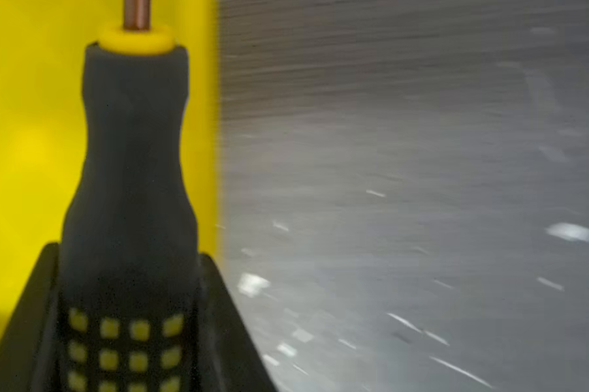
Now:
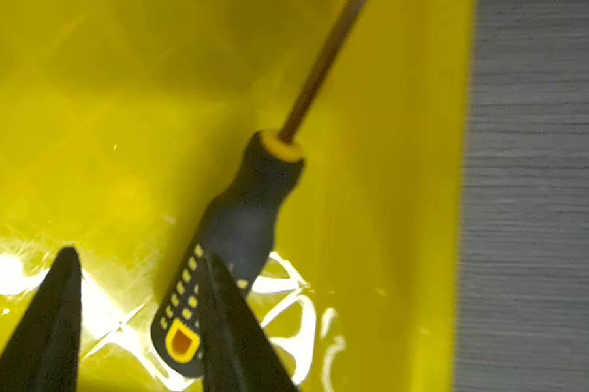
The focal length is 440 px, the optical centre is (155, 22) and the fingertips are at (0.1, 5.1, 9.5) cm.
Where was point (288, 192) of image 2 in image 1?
[183, 104]
